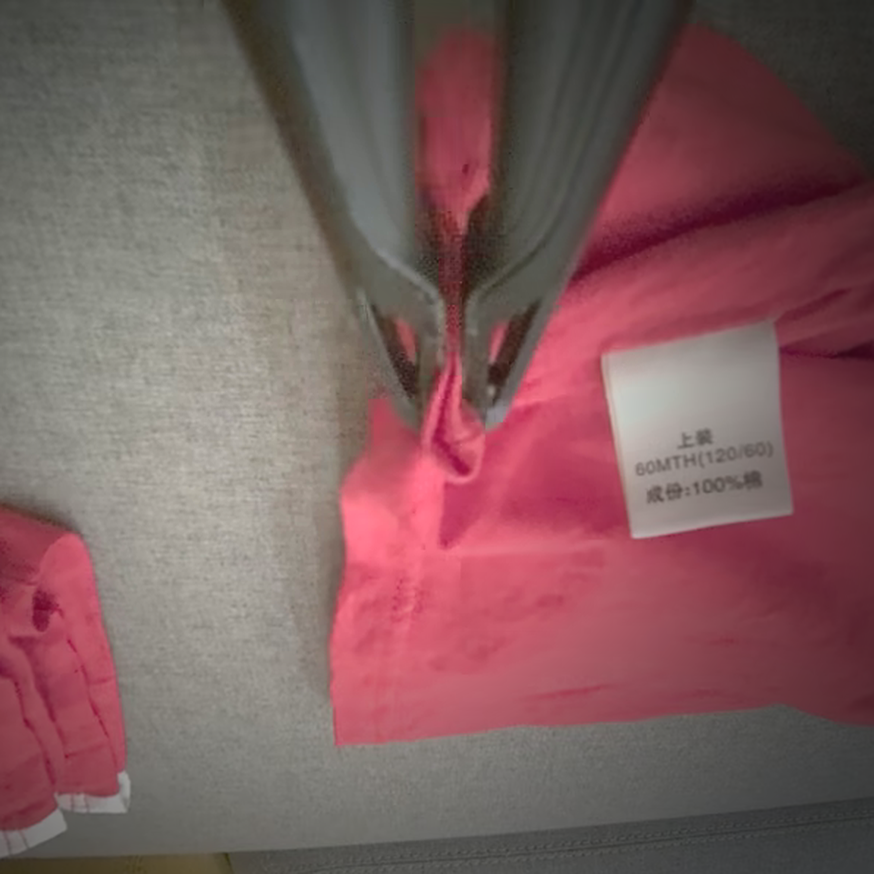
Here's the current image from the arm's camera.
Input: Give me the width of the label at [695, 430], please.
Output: 2.6 centimeters
